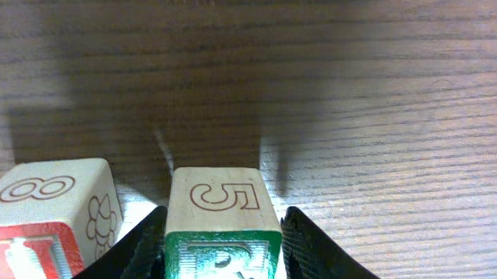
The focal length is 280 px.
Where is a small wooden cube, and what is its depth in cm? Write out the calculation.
Position in the image: (224, 235)
Endpoints: (166, 223), (278, 223)
Size in the image = 278 - 166 = 112 px
True size ≈ 3.0 cm
Depth = focal length · true size / size in the image = 280 · 3.0 / 112 = 7.5 cm
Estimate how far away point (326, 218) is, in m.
0.11
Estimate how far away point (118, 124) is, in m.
0.09
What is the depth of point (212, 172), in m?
0.09
